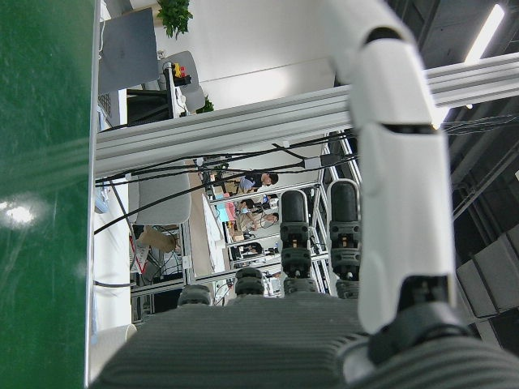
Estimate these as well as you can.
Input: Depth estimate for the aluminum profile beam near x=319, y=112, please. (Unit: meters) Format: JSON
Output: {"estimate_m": 0.556}
